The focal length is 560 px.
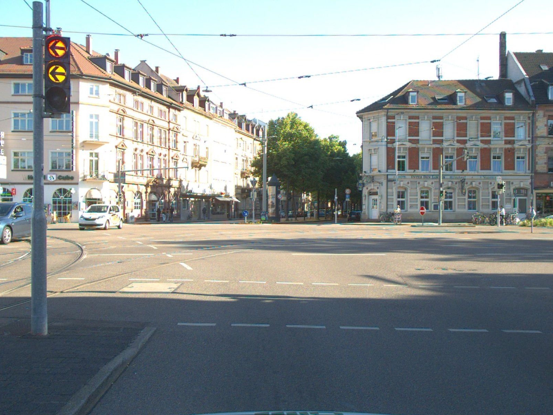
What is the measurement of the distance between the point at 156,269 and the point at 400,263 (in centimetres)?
637

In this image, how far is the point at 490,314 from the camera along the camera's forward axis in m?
8.02

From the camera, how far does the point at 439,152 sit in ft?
191

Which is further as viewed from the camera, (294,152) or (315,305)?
(294,152)

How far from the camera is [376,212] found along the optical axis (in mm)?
59122

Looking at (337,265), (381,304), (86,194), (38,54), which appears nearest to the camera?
(38,54)

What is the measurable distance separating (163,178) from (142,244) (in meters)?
52.8

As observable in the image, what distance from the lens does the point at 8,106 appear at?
56.6m

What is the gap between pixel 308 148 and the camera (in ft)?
223

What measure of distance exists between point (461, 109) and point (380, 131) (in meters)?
8.53

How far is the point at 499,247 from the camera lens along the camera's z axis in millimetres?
20057

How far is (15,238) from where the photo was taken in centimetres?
2013

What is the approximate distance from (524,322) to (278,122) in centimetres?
6428

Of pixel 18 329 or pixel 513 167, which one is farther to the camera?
pixel 513 167

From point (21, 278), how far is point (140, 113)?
57307 millimetres

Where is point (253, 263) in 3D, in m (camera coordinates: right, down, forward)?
(-0.58, 1.34, 13.93)

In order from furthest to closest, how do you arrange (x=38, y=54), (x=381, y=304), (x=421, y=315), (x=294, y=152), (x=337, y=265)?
(x=294, y=152) → (x=337, y=265) → (x=381, y=304) → (x=421, y=315) → (x=38, y=54)

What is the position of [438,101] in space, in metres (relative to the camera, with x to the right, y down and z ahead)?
(17.11, -10.68, 59.03)

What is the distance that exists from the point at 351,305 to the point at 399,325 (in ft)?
4.18

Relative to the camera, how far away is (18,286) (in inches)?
382

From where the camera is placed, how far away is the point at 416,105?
5792cm

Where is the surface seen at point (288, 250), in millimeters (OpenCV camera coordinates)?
(372, 1320, 18112)
